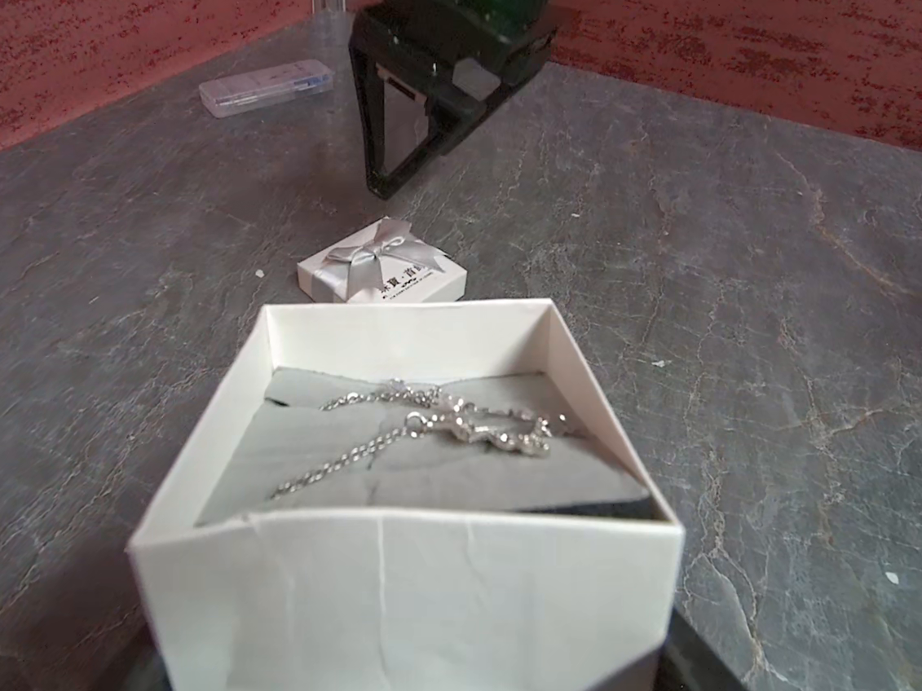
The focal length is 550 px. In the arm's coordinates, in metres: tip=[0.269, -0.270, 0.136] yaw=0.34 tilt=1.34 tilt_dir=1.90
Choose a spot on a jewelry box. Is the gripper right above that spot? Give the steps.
Jewelry box: pixel (393, 613)
Spot straight below the gripper: below the image
Offset right in the image ≈ -0.003 m
Offset up in the image ≈ -0.011 m (measured parallel to the ground, though from here the point appears above the landing spot)
Image right, in the arm's axes = (cos(yaw), sin(yaw)) = (cos(0.34), sin(0.34)) = (0.943, 0.333)
Image up, in the arm's axes = (-sin(yaw), cos(yaw)) = (-0.333, 0.943)
Move = offset right · image right + offset up · image up = -0.003 · (0.943, 0.333) + (-0.011) · (-0.333, 0.943) = (0.001, -0.011) m
Target = tip + move = (0.269, -0.270) + (0.001, -0.011) = (0.270, -0.281) m
Distance to move = √(0.001² + (-0.011)²) = 0.011 m
Lined up (within 0.02 m)? 0.011 < 0.02, so yes
